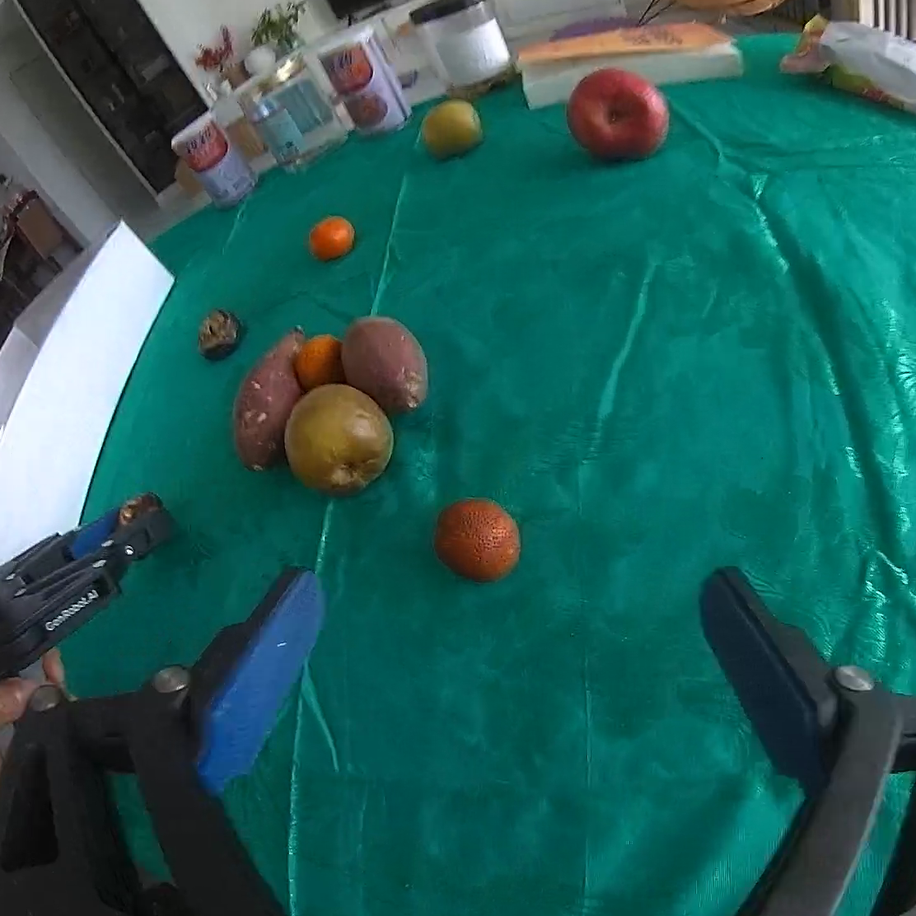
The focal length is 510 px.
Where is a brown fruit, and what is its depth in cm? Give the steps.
Location: (475, 540)
Opposite edges: (434, 540), (519, 540)
Size in pixels = 519 − 434 = 85 px
Physical size ≈ 3.1 cm
Distance = focal length × physical size ÷ size in pixels = 510 × 3.1 ÷ 85 = 18.6 cm
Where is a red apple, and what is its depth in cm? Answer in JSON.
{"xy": [617, 113], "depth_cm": 27.3}
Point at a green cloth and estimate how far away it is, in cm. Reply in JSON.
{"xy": [800, 347], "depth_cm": 19.9}
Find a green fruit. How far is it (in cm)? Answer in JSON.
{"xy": [452, 128], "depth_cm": 35.4}
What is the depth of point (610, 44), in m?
0.379
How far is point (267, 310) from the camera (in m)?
0.348
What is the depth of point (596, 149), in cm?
29.6
